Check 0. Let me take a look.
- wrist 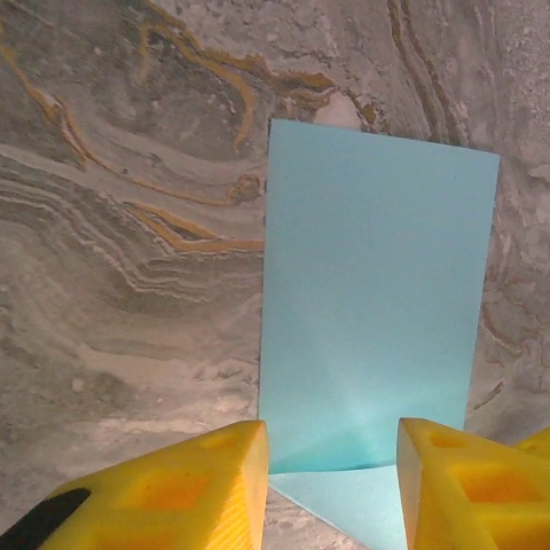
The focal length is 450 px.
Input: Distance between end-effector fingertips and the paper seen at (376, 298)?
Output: 63mm.
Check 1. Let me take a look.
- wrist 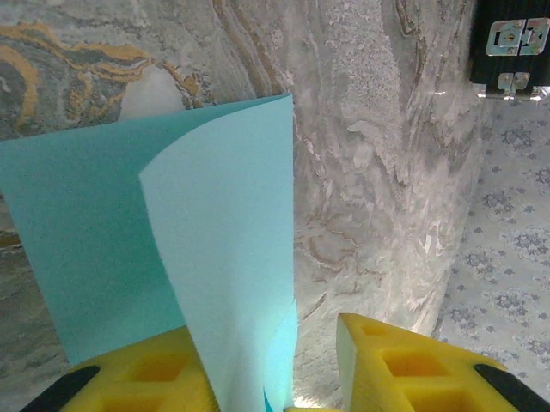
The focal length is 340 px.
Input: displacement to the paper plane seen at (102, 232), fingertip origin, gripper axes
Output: Left 45mm / up 30mm / forward 3mm.
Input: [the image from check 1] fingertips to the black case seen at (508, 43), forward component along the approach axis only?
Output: 247mm.
